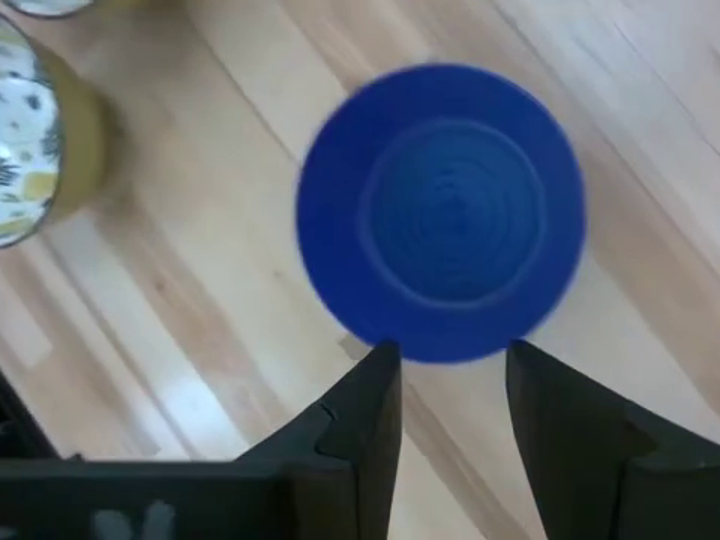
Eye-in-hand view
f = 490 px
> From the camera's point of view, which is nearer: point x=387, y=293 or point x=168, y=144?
Point x=387, y=293
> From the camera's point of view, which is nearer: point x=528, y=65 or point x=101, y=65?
Point x=528, y=65
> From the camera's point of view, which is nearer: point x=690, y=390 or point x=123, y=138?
Point x=690, y=390
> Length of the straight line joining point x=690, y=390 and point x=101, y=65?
14.4 inches
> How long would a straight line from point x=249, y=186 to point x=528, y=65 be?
6.2 inches
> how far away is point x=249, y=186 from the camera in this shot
10.9 inches
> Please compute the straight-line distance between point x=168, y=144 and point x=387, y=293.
6.3 inches
